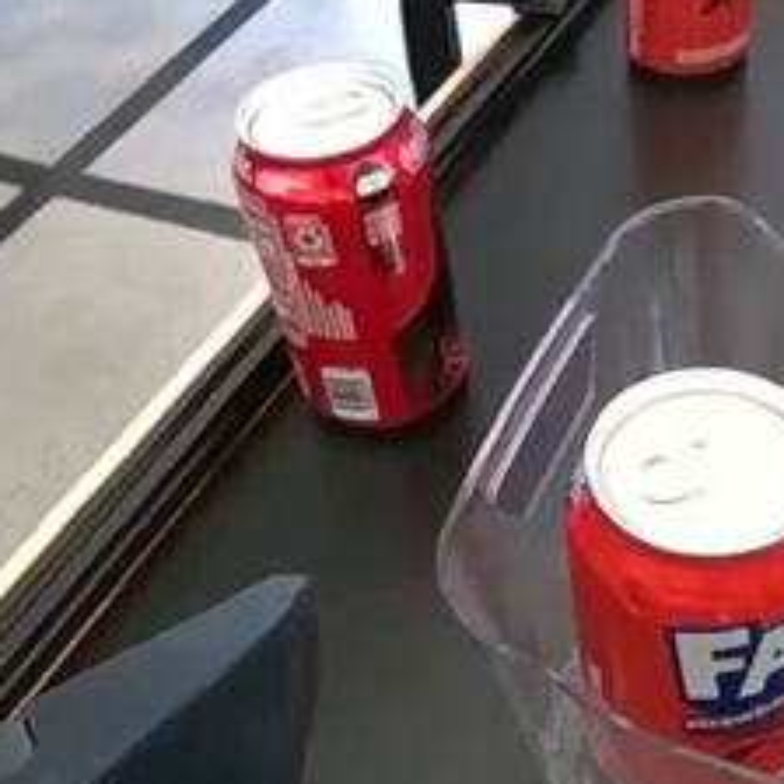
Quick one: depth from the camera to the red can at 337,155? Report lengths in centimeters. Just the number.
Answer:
35.2
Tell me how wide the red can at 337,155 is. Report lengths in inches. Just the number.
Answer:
2.3
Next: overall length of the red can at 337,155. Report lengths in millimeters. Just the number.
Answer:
127
